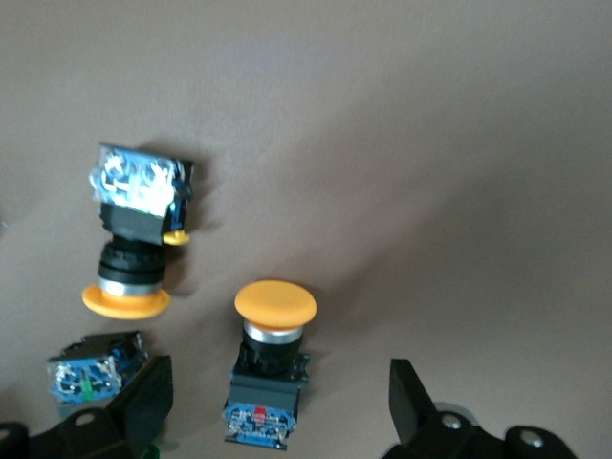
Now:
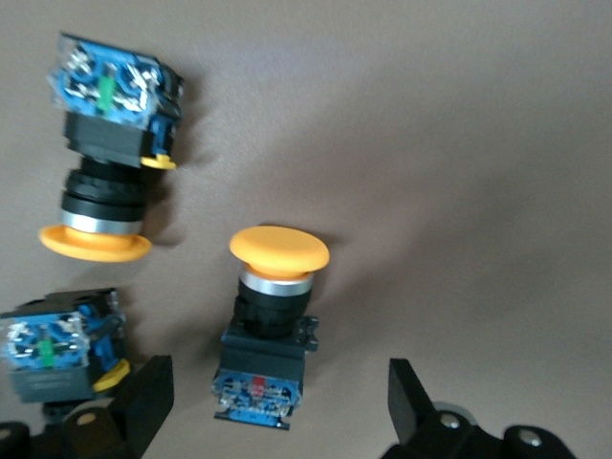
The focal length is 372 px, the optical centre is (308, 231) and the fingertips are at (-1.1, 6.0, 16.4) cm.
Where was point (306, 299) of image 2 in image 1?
[298, 344]
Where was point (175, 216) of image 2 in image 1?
[189, 272]
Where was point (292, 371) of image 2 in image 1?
[288, 403]
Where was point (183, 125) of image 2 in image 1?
[194, 199]
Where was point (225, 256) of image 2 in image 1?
[231, 304]
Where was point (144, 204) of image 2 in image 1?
[164, 265]
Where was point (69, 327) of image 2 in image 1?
[104, 368]
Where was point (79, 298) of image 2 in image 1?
[112, 343]
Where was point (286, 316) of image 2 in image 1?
[281, 358]
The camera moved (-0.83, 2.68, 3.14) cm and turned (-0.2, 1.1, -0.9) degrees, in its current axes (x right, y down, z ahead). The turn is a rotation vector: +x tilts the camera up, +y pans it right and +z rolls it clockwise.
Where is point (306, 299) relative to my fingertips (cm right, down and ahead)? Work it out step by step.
Match in image 1: (298, 344)
Lens distortion: small
Corrected for the turn = (298, 344) rotated by (0.2, -1.1, 0.9) degrees = (289, 342)
Shift in y = 342 - 299 = 43 px
Pixels from centre = 342 - 231 = 111 px
Depth = (focal length · move down - pixels from centre · move ahead) / shift = (372 · 2.68 - 111 · 3.14) / 43 = (996.96 - 348.54) / 43 = 648.42 / 43 = 15.1 cm
Right of the camera = (x - centre x) · depth / focal length = (306 - 308) · 15.1 / 372 = -0.1 cm
Down from the camera = (y - centre y) · depth / focal length = (299 - 231) · 15.1 / 372 = 2.8 cm
From the fingertips = (right, down, depth) - fingertips = (-0.1, 2.8, 15.1) - (-1.1, 6.0, 16.4) = (1.0, -3.2, -1.3) cm
Between the fingers? no
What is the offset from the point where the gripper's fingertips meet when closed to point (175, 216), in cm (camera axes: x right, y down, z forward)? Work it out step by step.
Match in image 1: (189, 272)
Lens distortion: small
Corrected for the turn = (189, 272) rotated by (0.2, -1.1, 0.9) degrees = (180, 269)
Shift in y = 269 - 216 = 53 px
Pixels from centre = 269 - 231 = 38 px
Depth = (focal length · move down - pixels from centre · move ahead) / shift = (372 · 2.68 - 38 · 3.14) / 53 = (996.96 - 119.32) / 53 = 877.64 / 53 = 16.6 cm
Right of the camera = (x - centre x) · depth / focal length = (175 - 308) · 16.6 / 372 = -5.9 cm
Down from the camera = (y - centre y) · depth / focal length = (216 - 231) · 16.6 / 372 = -0.7 cm
From the fingertips = (right, down, depth) - fingertips = (-5.9, -0.7, 16.6) - (-1.1, 6.0, 16.4) = (-4.8, -6.7, 0.2) cm
Between the fingers? no
